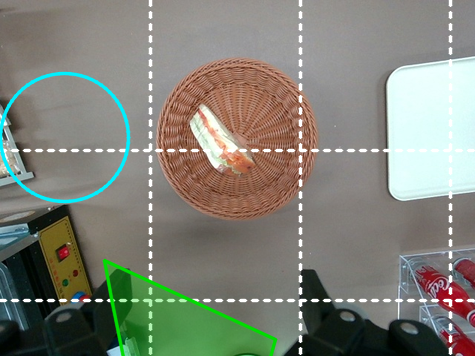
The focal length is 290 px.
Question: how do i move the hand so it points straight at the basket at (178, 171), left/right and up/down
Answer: 103 mm to the left and 6 mm up, roughly.

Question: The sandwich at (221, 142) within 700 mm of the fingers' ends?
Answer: yes

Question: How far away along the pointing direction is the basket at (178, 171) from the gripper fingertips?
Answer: Looks like 399 mm.

